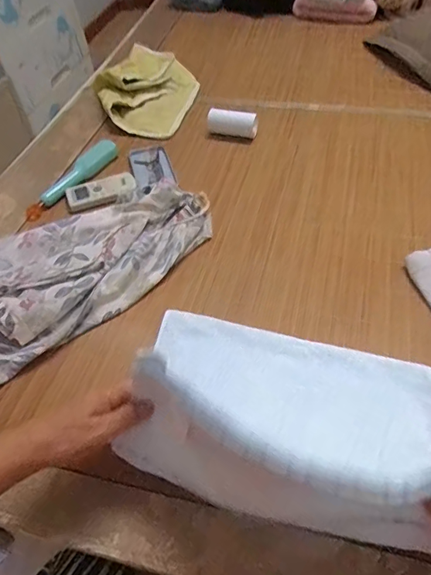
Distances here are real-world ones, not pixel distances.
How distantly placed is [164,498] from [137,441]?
6.5 cm

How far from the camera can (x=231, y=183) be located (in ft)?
2.691

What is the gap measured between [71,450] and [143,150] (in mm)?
667

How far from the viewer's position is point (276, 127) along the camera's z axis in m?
0.939

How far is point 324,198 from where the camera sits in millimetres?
771

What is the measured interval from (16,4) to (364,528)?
203.5 cm

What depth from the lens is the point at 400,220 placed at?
2.352 ft

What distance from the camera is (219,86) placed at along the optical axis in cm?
108.4

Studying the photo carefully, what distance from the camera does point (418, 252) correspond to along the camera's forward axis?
0.642 meters

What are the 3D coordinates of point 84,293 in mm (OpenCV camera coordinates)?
(-184, 8, 612)

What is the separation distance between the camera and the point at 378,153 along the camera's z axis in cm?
84.9

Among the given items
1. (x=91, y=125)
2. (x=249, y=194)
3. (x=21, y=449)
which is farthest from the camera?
(x=91, y=125)

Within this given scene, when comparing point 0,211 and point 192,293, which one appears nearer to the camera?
point 192,293

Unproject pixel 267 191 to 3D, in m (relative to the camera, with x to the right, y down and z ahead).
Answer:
(0.096, -0.175, 0.794)

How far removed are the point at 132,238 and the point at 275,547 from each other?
44.5 cm

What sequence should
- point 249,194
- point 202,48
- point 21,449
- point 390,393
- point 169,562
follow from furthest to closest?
point 202,48 > point 249,194 > point 390,393 > point 169,562 > point 21,449

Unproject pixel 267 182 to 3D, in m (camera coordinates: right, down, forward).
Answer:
(0.098, -0.196, 0.813)

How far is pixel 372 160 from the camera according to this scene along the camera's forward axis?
2.741 ft

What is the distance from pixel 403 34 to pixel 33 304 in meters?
1.085

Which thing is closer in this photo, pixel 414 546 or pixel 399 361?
pixel 414 546

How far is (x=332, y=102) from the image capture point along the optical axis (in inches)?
39.41

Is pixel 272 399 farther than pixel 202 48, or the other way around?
pixel 202 48

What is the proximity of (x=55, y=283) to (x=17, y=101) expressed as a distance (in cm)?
143.1
